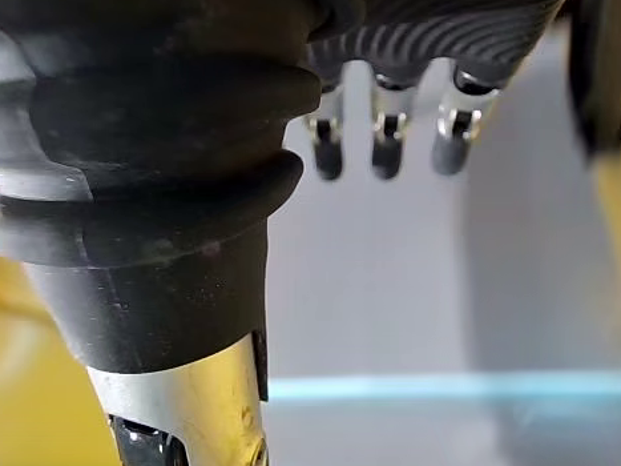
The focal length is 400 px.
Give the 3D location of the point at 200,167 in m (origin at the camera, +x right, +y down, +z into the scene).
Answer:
(-0.016, -0.010, 0.060)

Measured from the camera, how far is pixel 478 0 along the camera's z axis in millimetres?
79

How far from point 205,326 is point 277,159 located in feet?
0.106

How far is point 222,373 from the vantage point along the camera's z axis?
0.078 metres

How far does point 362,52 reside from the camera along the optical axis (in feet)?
0.302

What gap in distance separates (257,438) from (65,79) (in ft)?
0.262

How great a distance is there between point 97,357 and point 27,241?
0.024 metres

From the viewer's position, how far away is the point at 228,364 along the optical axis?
0.256ft

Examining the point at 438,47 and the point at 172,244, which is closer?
the point at 172,244

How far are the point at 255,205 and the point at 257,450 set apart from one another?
60 mm

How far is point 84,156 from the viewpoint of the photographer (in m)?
0.054

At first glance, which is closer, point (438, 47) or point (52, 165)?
point (52, 165)

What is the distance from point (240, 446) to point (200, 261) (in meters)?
0.047

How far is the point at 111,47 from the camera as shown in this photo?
0.048 m

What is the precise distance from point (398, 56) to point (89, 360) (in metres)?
0.091

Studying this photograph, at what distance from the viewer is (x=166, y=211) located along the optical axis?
60 mm

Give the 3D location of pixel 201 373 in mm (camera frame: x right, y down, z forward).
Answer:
(-20, 26, 76)

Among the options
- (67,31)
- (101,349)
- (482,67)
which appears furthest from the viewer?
(482,67)

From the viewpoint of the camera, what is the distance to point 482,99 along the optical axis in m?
0.140

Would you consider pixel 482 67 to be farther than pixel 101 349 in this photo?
Yes

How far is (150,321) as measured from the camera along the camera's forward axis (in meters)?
0.068

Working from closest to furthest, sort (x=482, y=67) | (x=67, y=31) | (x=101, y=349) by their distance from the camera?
(x=67, y=31), (x=101, y=349), (x=482, y=67)

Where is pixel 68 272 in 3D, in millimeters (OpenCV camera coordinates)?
(-36, 6, 62)
